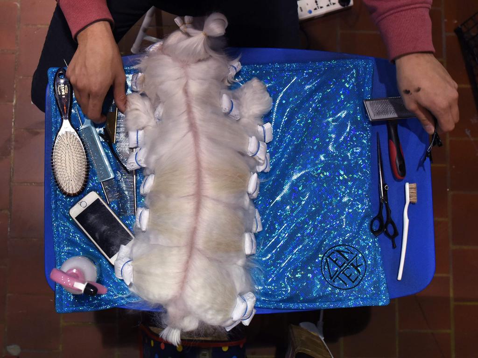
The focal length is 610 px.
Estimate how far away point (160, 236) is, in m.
0.966
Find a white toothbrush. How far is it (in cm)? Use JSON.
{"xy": [405, 235], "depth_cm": 112.0}
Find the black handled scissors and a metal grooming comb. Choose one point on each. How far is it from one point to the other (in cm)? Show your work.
Black handled scissors: at (382, 203), depth ≈ 112.5 cm
Metal grooming comb: at (123, 156), depth ≈ 111.7 cm
Offset across the image ≈ 48.8 cm
Depth offset = 112.5 − 111.7 = 0.8 cm
Total distance = √(offset across the image² + depth offset²) = √(48.8² + 0.8²) = 48.8 cm
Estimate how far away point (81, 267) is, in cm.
106.3
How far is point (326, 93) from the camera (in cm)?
114.1
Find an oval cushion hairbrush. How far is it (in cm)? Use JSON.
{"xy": [67, 143], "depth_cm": 110.0}
